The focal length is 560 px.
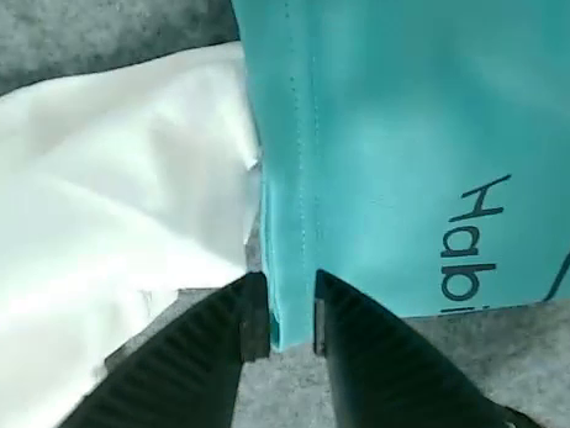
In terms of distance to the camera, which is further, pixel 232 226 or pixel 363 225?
pixel 363 225

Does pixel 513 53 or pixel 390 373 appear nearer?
pixel 390 373

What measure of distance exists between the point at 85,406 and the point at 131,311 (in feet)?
0.27

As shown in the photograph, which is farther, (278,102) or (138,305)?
(138,305)

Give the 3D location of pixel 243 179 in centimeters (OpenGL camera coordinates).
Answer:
(-1.1, 0.9, -14.7)

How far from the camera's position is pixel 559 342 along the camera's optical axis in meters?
0.23

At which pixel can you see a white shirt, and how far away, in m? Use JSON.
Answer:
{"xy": [59, 246], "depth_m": 0.129}

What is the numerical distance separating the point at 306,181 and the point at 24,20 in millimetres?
82

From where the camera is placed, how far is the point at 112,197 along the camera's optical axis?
12.7cm

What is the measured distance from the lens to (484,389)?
23.9cm

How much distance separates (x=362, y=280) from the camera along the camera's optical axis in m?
0.19

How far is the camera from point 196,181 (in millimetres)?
134

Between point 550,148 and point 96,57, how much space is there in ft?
0.44

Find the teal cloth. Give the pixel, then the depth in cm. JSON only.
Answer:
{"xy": [441, 84], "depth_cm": 15.1}

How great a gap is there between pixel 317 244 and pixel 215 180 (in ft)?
0.14

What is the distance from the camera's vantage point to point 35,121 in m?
0.14

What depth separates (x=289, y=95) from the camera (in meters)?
0.14

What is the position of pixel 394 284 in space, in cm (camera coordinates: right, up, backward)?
(3.8, -2.4, -19.1)

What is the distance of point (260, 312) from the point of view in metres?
0.12
